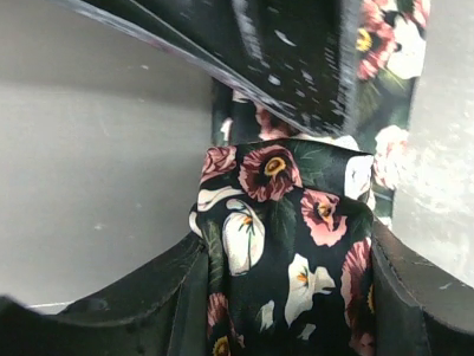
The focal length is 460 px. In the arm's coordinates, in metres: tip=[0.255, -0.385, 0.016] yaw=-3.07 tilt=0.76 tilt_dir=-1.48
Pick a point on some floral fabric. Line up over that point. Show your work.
Floral fabric: at (281, 219)
Going straight down, the gripper lands at: (292, 219)
Gap right in the picture: about -0.001 m
Gap up in the picture: about 0.010 m
Picture right, in the arm's axes = (cos(yaw), sin(yaw)) = (cos(-3.07), sin(-3.07)) = (-0.997, -0.072)
Picture up, in the arm's axes = (-sin(yaw), cos(yaw)) = (0.072, -0.997)
Move = gap right * picture right + gap up * picture up = -0.001 * (-0.997, -0.072) + 0.010 * (0.072, -0.997) = (0.002, -0.010) m
New position = tip + move = (0.255, -0.385) + (0.002, -0.010) = (0.257, -0.395) m
Length of the move = sqrt(0.002^2 + (-0.010)^2) = 0.010 m
Lined up before moving (within 0.02 m)? 0.010 < 0.02, so yes
